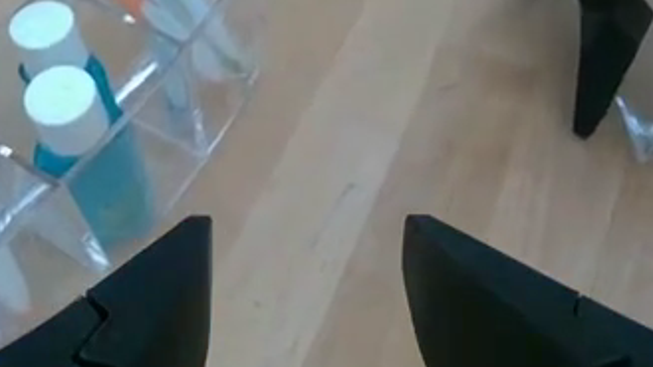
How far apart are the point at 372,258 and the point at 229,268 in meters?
0.06

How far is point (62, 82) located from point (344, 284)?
13.7cm

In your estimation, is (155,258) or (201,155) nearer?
(155,258)

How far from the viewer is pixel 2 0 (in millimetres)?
334

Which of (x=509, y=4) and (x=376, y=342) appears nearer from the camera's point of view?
(x=376, y=342)

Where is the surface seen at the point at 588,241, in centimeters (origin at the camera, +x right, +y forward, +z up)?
(10.7, 28.3, -2.3)

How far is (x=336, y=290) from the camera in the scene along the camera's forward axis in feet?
0.87

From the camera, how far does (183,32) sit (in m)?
0.25

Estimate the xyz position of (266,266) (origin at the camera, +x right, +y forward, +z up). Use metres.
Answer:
(-0.025, 0.268, -0.034)

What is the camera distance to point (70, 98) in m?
0.19

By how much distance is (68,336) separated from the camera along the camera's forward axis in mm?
65

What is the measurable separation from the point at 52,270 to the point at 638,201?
0.798 feet

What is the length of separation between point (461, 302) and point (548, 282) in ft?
0.04

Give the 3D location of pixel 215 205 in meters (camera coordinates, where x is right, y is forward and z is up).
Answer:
(-0.049, 0.280, -0.009)

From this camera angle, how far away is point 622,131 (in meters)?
0.31

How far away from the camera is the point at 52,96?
7.41 inches

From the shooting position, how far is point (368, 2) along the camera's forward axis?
346mm

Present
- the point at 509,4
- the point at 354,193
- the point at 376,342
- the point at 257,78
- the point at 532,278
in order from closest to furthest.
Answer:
the point at 532,278
the point at 376,342
the point at 354,193
the point at 257,78
the point at 509,4

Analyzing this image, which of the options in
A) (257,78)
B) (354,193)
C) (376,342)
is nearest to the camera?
(376,342)

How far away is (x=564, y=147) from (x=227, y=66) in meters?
0.16

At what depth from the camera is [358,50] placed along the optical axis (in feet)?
1.08

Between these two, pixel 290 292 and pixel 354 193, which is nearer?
pixel 290 292

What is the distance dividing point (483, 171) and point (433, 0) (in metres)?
0.11
